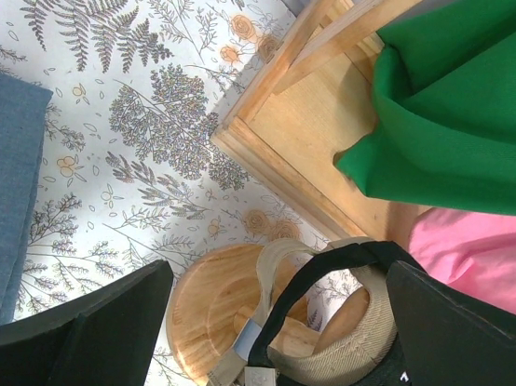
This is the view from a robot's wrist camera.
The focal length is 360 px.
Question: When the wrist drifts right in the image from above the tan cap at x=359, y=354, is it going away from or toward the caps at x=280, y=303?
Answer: away from

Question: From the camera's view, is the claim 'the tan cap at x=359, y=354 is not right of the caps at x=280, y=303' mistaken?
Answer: yes

